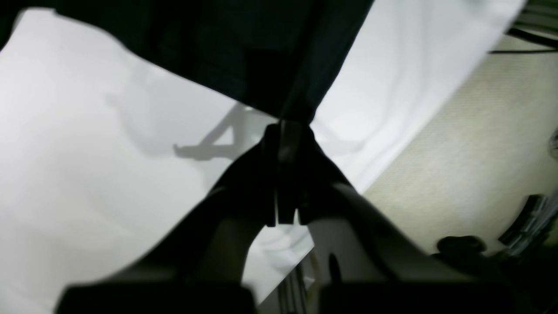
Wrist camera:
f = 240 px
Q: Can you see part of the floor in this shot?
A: Yes, some of the floor is visible on the right side.
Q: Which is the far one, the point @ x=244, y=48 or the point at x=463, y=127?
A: the point at x=463, y=127
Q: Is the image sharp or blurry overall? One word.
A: Blurry
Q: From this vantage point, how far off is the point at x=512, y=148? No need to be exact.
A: 116 cm
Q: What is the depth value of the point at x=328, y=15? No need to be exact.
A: 20 cm
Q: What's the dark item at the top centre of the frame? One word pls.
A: Cloth
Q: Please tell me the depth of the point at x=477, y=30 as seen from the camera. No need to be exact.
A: 21 cm
